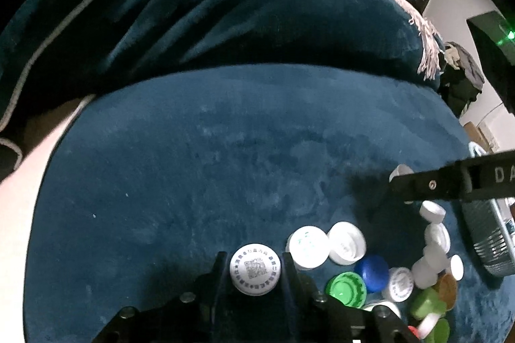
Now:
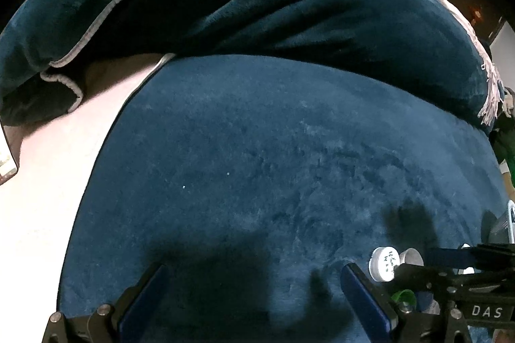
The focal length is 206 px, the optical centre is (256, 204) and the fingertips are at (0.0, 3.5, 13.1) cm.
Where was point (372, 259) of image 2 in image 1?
[287, 245]
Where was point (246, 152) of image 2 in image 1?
[142, 168]
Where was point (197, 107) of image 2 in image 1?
[105, 139]
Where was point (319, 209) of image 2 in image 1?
[215, 206]
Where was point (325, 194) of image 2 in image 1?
[220, 189]
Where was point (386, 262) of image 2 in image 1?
[303, 246]
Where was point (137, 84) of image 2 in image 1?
[61, 132]
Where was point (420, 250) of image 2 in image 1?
[358, 222]
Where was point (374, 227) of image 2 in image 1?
[288, 211]
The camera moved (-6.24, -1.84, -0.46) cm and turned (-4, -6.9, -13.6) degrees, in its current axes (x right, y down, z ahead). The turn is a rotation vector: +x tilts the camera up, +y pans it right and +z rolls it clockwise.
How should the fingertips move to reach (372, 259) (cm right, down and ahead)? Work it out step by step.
Match in image 1: (287, 245)
Lens distortion: too large to triangulate
Estimated depth ≈ 14.5 cm
Right of the camera ≈ 9.5 cm
Down from the camera ≈ 4.5 cm
From the fingertips = (right, down, depth) − fingertips = (9.5, 4.5, 14.5) − (0.0, 3.5, 13.1) = (9.5, 1.0, 1.4) cm
Between the fingers? no
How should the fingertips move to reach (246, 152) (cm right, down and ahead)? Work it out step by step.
Match in image 1: (142, 168)
Lens distortion: too large to triangulate
Estimated depth ≈ 17.5 cm
Right of the camera ≈ -0.8 cm
Down from the camera ≈ -4.6 cm
From the fingertips = (right, down, depth) − fingertips = (-0.8, -4.6, 17.5) − (0.0, 3.5, 13.1) = (-0.8, -8.1, 4.4) cm
Between the fingers? no
